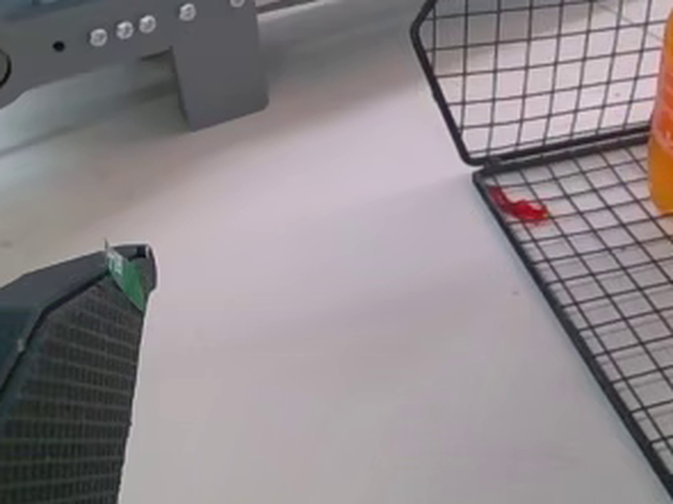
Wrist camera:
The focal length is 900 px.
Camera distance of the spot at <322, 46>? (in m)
Estimated at 0.483 m.
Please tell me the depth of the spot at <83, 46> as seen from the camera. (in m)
Close to 0.379 m.
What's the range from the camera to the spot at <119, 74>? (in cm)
Approximately 47.8 cm.
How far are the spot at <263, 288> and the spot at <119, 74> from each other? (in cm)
About 20.3 cm.
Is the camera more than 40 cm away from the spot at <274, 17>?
yes
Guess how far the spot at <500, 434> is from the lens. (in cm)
Maybe 26.6 cm.
